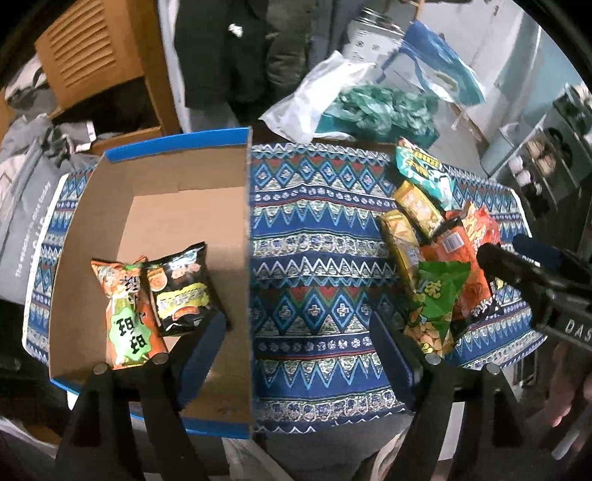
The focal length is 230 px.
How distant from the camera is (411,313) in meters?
0.226

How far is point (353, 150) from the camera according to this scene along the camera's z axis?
14.33 inches

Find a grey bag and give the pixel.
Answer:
(19,207)

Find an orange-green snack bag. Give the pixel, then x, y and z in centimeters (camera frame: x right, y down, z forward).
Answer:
(126, 317), at (-18.7, 8.2, 19.2)

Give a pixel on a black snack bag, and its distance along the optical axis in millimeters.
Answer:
(181,290), 237 millimeters

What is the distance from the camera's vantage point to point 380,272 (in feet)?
0.986

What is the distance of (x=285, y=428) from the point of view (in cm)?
19.5

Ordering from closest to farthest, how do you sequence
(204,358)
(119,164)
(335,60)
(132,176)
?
(204,358) → (119,164) → (132,176) → (335,60)

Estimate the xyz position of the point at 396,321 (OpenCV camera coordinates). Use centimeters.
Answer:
(13.3, 10.7, 27.2)

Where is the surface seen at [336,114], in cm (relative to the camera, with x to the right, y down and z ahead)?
(8.2, -25.9, 41.8)

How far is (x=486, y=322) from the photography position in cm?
27.4

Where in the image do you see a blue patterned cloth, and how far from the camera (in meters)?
[316, 242], 0.289 meters

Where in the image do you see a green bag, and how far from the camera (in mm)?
(434, 305), 212 mm

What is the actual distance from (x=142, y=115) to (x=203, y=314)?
2.521 feet

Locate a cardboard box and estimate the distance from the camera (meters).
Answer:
[176, 177], 0.299 meters

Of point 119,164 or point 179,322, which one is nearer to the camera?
point 179,322

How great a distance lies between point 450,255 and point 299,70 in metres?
0.465

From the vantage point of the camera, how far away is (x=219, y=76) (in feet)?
1.322

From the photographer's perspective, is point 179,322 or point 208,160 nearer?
point 179,322

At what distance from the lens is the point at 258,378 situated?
9.01 inches

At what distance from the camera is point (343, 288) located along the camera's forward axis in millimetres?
273

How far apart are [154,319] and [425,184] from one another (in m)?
0.436

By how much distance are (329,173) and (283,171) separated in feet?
0.232
